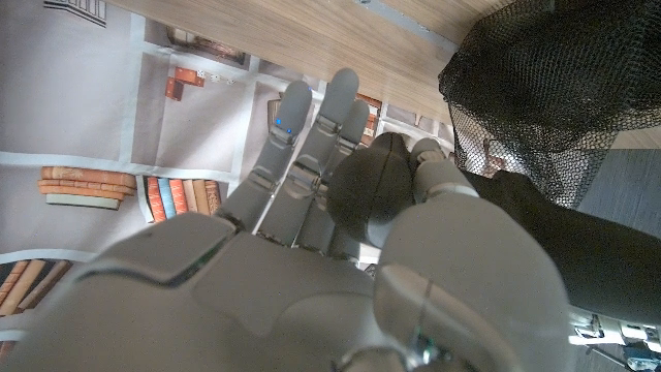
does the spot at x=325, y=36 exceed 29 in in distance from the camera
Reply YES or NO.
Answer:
NO.
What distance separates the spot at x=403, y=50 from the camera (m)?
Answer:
0.332
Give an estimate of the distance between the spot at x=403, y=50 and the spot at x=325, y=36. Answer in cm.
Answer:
11.4
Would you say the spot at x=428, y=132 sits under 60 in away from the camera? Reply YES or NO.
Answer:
YES.
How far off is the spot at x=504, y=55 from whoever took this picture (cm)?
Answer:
25.7
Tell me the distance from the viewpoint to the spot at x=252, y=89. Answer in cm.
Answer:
47.3
